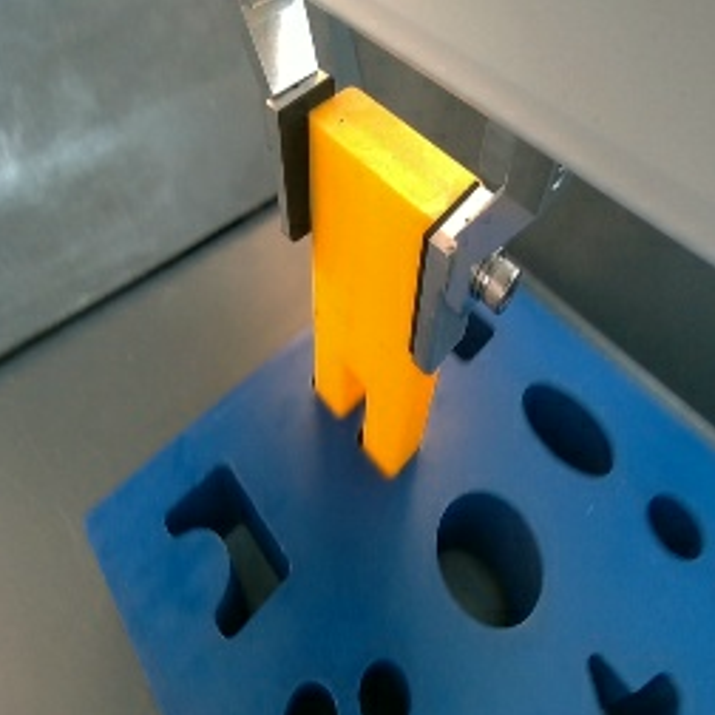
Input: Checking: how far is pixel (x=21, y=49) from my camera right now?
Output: 10.9 inches
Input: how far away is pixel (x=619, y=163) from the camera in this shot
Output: 2.6 inches
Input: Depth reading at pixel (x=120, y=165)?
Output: 11.9 inches
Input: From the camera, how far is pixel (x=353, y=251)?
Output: 5.6 inches
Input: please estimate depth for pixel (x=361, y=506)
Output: 7.4 inches
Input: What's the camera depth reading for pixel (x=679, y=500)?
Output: 7.7 inches
